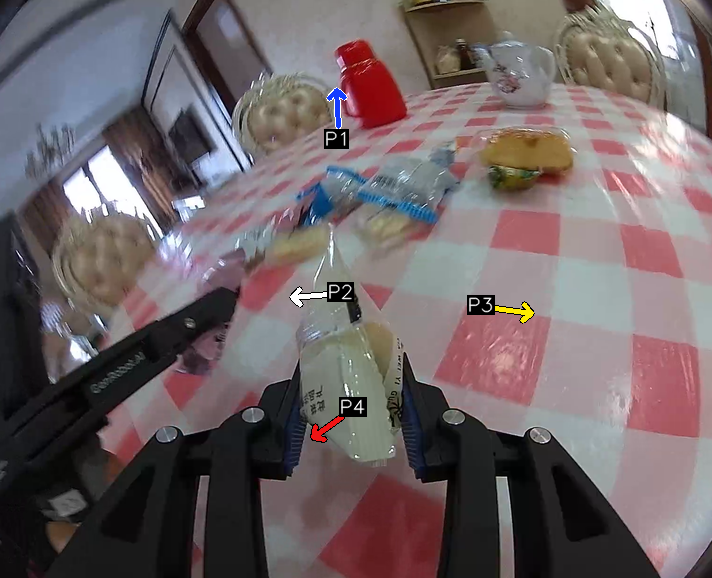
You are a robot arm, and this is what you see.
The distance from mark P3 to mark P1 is 64 inches.
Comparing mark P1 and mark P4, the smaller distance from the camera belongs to mark P4.
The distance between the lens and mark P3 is 6 inches.
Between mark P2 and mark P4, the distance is 5 inches.
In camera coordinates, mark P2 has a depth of 10 inches.
